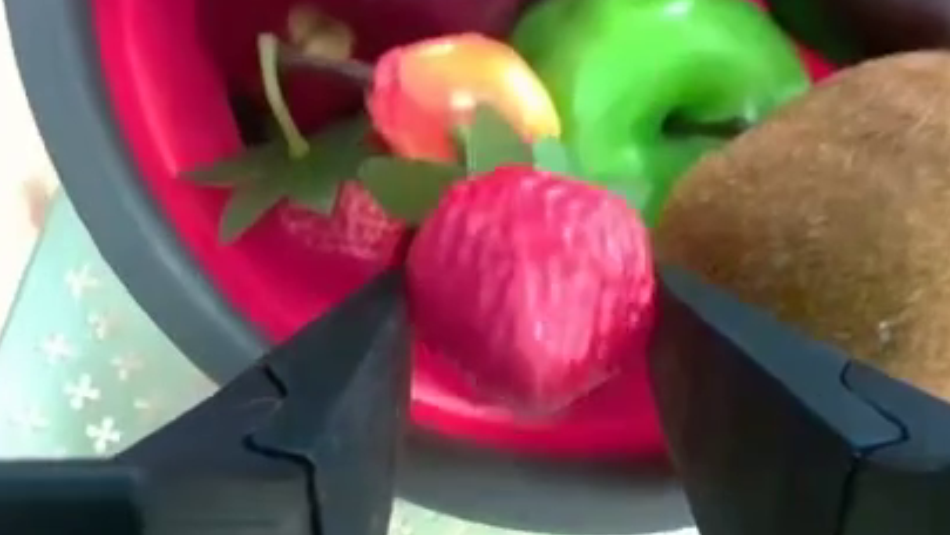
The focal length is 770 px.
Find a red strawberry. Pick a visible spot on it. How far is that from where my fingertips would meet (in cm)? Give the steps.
Where the fingertips would meet: pixel (546, 306), depth ≈ 10.9 cm
Red strawberry: pixel (531, 261), depth ≈ 9.3 cm
Ahead = object depth - fingertip depth = 9.3 - 10.9 = -1.6 cm
Right of the fingertips ≈ -0.3 cm
Down from the fingertips ≈ -0.8 cm
Total distance = √(ahead² + right² + down²) = √((-1.6)² + (-0.3)² + (-0.8)²) = 1.8 cm
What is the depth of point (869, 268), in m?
0.100
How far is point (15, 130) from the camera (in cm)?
30.4
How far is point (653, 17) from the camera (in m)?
0.152
